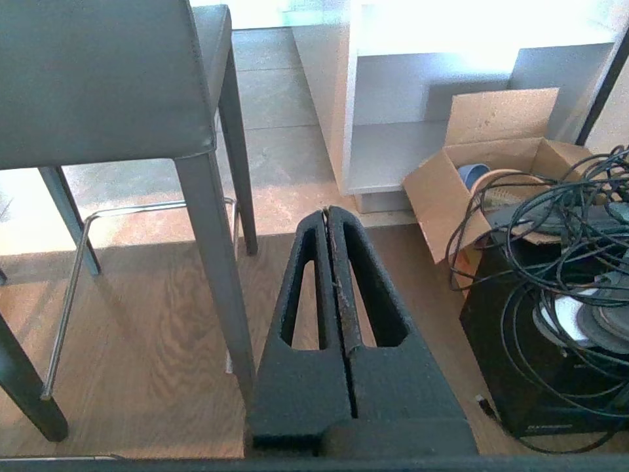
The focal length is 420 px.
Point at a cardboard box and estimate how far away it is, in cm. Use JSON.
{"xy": [495, 138], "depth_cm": 94.0}
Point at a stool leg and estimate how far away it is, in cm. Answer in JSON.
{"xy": [198, 171], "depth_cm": 41.7}
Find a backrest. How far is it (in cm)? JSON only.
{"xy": [23, 82], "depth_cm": 33.5}
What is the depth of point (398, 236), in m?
1.061
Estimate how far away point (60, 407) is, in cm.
76.1
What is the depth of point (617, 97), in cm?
85.5
